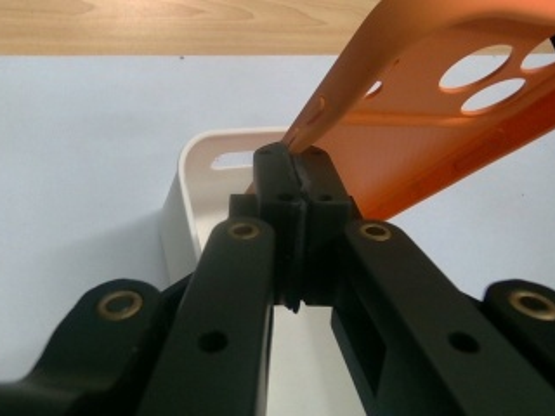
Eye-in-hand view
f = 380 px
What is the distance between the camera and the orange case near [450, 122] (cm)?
14.0 cm
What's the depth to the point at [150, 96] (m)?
0.266 m
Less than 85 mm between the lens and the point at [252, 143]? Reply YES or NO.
NO
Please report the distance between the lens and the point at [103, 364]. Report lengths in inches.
2.0 in
